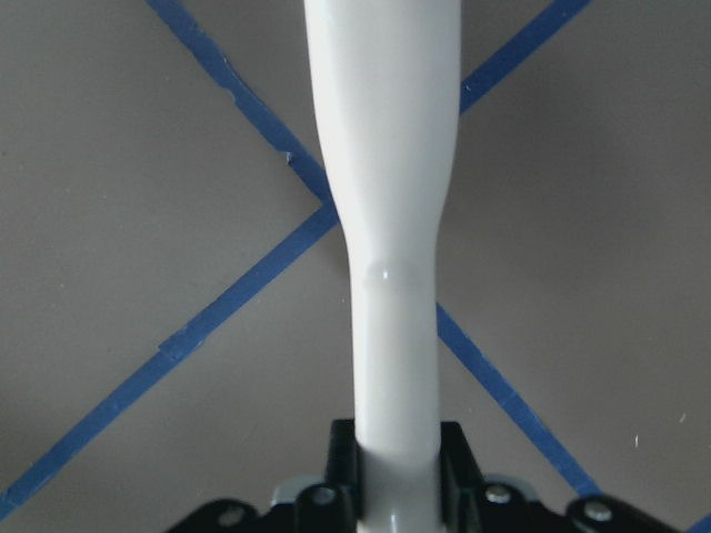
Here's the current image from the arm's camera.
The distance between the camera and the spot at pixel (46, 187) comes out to 211 millimetres.
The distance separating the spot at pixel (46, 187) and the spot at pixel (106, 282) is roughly 46 millimetres.
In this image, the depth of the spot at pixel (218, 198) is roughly 214 millimetres.
